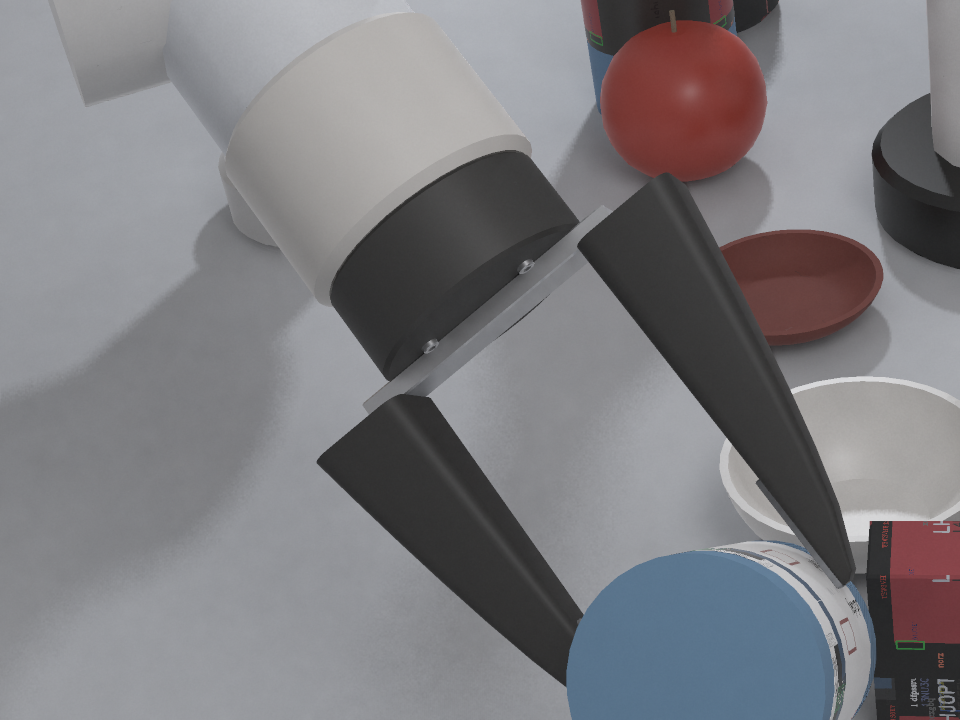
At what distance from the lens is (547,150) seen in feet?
3.13

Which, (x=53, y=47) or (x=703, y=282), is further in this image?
(x=53, y=47)

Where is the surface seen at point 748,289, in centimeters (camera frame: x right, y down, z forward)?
(11.5, -3.0, 80.6)

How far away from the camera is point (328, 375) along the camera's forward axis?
0.81 metres

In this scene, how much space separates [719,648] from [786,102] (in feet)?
1.90

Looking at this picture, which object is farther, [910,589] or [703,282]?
[910,589]

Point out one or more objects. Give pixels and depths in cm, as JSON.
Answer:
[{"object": "bottle", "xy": [723, 640], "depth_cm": 41.7}]

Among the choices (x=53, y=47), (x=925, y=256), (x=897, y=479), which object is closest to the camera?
(x=897, y=479)

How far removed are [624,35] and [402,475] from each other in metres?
0.47

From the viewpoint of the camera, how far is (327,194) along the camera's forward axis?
1.620 ft

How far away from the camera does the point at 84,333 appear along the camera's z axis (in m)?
0.88

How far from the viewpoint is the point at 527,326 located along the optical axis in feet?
2.69

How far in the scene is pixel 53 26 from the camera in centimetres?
121.5

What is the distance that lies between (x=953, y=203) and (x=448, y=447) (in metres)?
0.35

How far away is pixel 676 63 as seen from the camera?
85.7 centimetres

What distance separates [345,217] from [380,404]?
55 millimetres

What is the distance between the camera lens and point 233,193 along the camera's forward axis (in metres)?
0.91

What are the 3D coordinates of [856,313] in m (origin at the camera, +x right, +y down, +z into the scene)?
(0.151, -0.019, 0.754)
